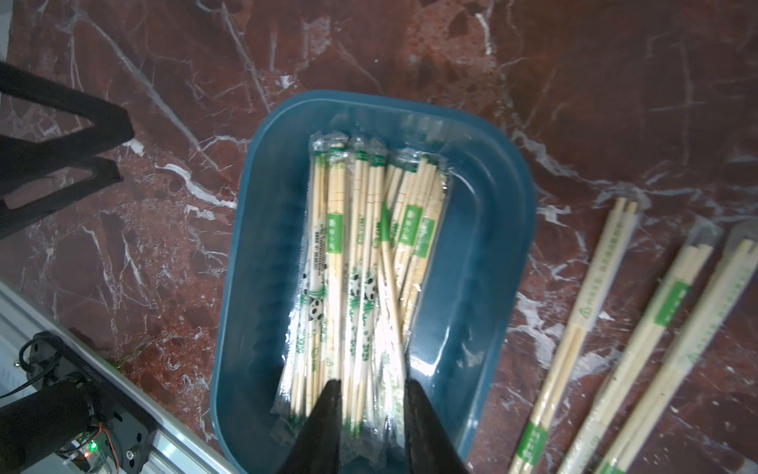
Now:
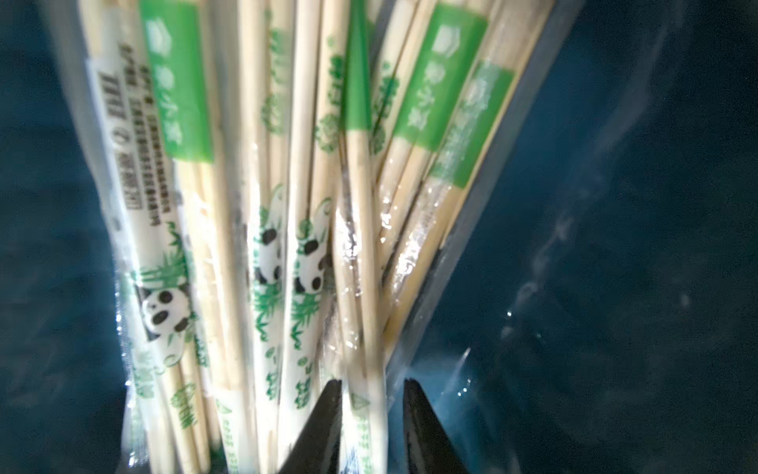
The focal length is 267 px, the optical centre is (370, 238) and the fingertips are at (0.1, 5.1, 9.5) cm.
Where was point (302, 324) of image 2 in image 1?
[366, 313]
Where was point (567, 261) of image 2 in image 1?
[470, 285]
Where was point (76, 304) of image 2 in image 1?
[272, 315]
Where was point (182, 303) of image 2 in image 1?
[321, 307]
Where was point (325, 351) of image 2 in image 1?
[376, 330]
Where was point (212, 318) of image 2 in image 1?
[332, 313]
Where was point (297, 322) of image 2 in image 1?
[364, 312]
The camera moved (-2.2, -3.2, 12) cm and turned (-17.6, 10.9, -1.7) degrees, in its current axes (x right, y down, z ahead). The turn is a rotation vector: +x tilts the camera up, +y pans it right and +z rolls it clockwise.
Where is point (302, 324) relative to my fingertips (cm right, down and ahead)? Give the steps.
In image 1: (366, 313)
Lens distortion: small
Without the rotation = (366, 313) rotated by (17.6, -10.9, 1.7) degrees = (314, 229)
Parallax in y = 229 − 324 = -95 px
Pixels from centre = 229 − 238 = -9 px
Depth = (focal length × move down − pixels from centre × move ahead) / parallax = (267 × (-3.2) − (-9) × 12) / (-95) = (-854.4 − (-108)) / (-95) = -746.4 / (-95) = 7.9 cm
Right of the camera = (x − centre x) × depth / focal length = (302 − 370) × 7.9 / 267 = -2.0 cm
Down from the camera = (y − centre y) × depth / focal length = (324 − 238) × 7.9 / 267 = 2.5 cm
From the fingertips = (right, down, depth) − fingertips = (-2.0, 2.5, 7.9) − (0.1, 5.1, 9.5) = (-2.1, -2.6, -1.6) cm
If I closed now, would that point be between the fingertips? no
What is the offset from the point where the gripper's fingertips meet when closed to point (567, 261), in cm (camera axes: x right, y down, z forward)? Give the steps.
In image 1: (470, 285)
Lens distortion: small
Without the rotation = (470, 285) rotated by (17.6, -10.9, 1.7) degrees = (414, 204)
Parallax in x = 414 − 567 = -153 px
Pixels from centre = 414 − 370 = 44 px
Depth = (focal length × move right − pixels from centre × move ahead) / parallax = (267 × (-2.2) − 44 × 12) / (-153) = (-587.4 − 528) / (-153) = -1115.4 / (-153) = 7.3 cm
Right of the camera = (x − centre x) × depth / focal length = (567 − 370) × 7.3 / 267 = 5.4 cm
Down from the camera = (y − centre y) × depth / focal length = (261 − 238) × 7.3 / 267 = 0.6 cm
From the fingertips = (right, down, depth) − fingertips = (5.4, 0.6, 7.3) − (0.1, 5.1, 9.5) = (5.3, -4.5, -2.2) cm
If I closed now, would that point be between the fingertips? no
